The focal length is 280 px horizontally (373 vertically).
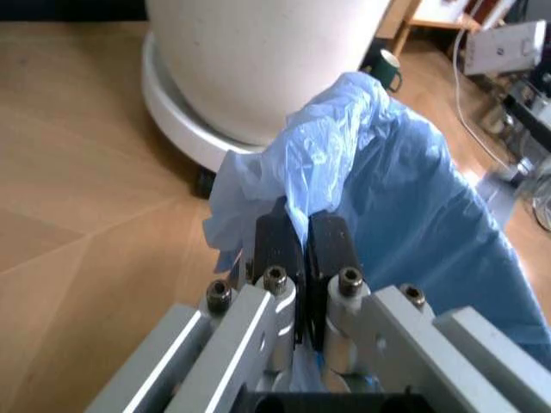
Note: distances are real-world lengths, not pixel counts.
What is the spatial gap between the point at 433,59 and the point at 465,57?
23.2 cm

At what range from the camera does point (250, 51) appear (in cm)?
36.6

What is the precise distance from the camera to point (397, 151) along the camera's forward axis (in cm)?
20.2

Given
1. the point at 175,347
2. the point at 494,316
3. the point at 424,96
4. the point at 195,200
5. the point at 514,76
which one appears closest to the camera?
the point at 175,347

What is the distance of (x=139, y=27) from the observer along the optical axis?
0.728 m

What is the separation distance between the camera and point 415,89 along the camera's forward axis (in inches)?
49.68

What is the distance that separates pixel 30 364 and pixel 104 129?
324 mm

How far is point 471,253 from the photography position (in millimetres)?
215

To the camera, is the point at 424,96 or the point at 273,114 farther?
the point at 424,96

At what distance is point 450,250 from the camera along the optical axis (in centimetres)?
22.2

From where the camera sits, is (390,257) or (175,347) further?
(390,257)

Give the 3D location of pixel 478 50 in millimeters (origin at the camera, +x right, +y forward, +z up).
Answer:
(1180, 1598, 673)

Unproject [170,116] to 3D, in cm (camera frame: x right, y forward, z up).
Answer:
(-17.3, 47.2, 11.4)

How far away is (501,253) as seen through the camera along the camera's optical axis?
0.668ft

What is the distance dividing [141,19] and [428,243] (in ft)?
2.652

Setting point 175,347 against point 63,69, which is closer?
point 175,347

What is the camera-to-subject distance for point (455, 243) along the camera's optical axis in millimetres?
220

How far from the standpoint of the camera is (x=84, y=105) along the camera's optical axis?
54.1cm

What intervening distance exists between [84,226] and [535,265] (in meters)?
1.228

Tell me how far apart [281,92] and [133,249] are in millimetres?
292

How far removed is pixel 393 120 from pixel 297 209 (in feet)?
0.384

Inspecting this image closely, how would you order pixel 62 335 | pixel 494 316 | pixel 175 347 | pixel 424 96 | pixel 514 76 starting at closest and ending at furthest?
pixel 175 347, pixel 494 316, pixel 62 335, pixel 424 96, pixel 514 76

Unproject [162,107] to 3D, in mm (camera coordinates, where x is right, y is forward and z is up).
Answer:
(-190, 479, 128)
